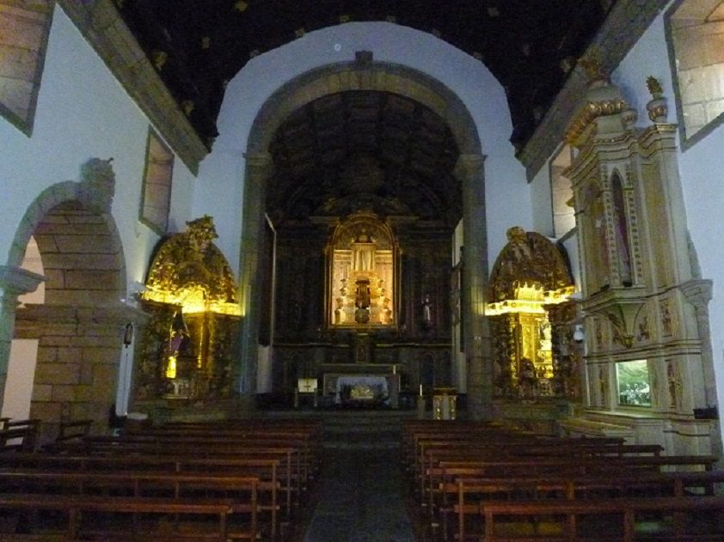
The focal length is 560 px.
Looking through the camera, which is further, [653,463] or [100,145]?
[100,145]

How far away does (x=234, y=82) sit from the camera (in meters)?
12.5

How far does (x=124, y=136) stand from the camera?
837cm

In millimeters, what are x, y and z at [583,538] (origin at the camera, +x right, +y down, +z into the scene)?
(1311, 1583, 3324)

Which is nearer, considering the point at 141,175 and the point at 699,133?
the point at 699,133

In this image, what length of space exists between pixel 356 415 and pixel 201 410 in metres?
3.50

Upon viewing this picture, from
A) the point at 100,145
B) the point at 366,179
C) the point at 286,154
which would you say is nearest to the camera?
the point at 100,145

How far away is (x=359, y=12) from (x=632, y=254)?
843 centimetres

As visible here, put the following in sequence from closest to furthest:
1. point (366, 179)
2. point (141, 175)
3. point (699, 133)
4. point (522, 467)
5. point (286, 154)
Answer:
point (522, 467) → point (699, 133) → point (141, 175) → point (286, 154) → point (366, 179)

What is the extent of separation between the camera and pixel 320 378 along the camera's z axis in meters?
15.9

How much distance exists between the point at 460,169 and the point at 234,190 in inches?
195

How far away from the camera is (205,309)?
10.2 meters

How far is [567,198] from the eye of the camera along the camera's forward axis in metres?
10.5

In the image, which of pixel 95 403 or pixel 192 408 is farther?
pixel 192 408

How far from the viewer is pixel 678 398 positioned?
229 inches

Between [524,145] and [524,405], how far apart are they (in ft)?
17.1

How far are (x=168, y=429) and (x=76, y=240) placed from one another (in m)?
3.19

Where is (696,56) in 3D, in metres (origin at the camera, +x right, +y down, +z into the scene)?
(3.80, -2.44, 6.38)

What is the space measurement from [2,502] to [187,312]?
733cm

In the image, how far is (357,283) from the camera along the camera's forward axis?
1831cm

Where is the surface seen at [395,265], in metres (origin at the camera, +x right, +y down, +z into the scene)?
(1.13, -0.17, 18.61)

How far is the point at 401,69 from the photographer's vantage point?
41.5 ft

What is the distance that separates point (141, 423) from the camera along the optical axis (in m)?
8.03
